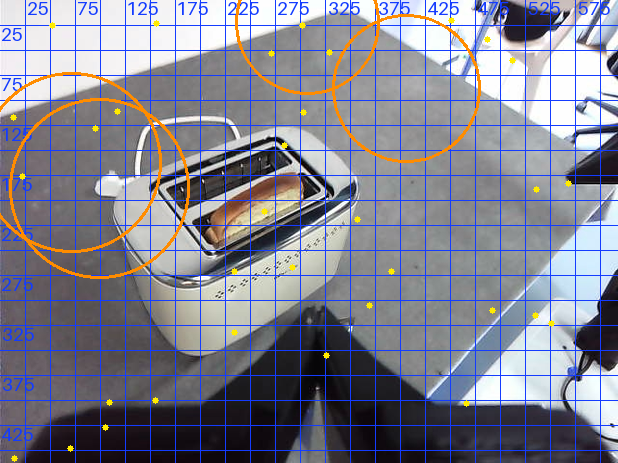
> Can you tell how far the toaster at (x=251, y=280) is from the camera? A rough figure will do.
17 inches
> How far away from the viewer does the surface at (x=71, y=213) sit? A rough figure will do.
25 inches
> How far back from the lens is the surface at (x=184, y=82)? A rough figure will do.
34 inches
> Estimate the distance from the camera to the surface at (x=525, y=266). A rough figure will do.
27 inches
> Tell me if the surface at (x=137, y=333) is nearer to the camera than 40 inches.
yes
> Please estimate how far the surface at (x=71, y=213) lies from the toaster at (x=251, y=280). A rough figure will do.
14 inches
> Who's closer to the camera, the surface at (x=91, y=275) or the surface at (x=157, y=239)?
the surface at (x=157, y=239)
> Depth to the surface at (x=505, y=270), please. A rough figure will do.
27 inches
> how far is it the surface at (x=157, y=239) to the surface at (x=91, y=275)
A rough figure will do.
9 inches
